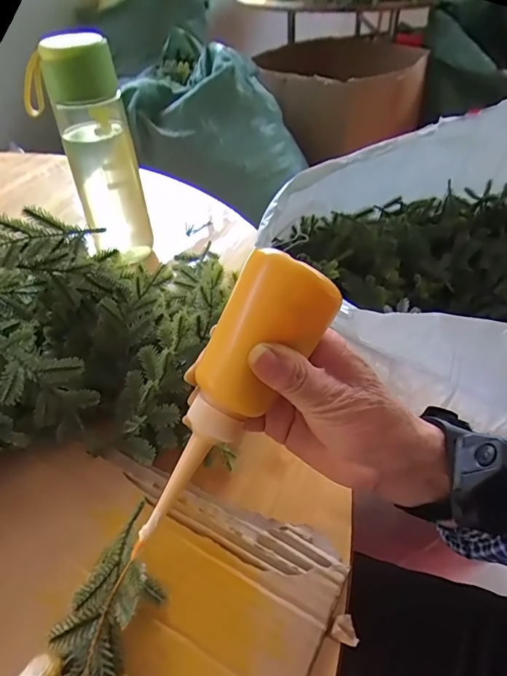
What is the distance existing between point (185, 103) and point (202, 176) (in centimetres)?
17.9

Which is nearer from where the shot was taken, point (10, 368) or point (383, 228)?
point (10, 368)

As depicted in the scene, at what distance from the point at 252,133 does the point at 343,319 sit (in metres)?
1.040

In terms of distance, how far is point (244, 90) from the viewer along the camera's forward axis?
1218mm

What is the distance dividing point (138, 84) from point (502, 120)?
902 mm

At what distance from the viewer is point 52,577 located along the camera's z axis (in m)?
0.275

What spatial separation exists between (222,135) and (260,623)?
1.200 meters

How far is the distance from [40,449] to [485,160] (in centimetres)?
75.5

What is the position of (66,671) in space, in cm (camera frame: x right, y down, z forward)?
(-9.6, 17.2, 23.3)

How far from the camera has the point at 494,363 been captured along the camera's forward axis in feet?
1.125

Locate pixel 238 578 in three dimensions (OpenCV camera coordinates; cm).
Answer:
(-0.9, 14.6, 27.5)

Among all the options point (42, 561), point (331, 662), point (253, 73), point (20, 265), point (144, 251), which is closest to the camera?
point (331, 662)

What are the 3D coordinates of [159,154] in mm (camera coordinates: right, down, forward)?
(-250, -486, 1201)

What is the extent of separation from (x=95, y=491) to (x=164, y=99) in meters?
1.126

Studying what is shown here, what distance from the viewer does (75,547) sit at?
287mm

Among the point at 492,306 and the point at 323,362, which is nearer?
the point at 323,362

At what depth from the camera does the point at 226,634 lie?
0.837ft

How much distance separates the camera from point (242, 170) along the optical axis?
1.273 metres

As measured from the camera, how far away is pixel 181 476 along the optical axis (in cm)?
25.2

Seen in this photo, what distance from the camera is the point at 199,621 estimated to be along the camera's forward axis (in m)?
0.259

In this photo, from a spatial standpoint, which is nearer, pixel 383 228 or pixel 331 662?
pixel 331 662

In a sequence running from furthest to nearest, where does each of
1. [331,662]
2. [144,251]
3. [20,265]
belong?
[144,251] → [20,265] → [331,662]

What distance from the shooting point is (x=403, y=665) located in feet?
1.158
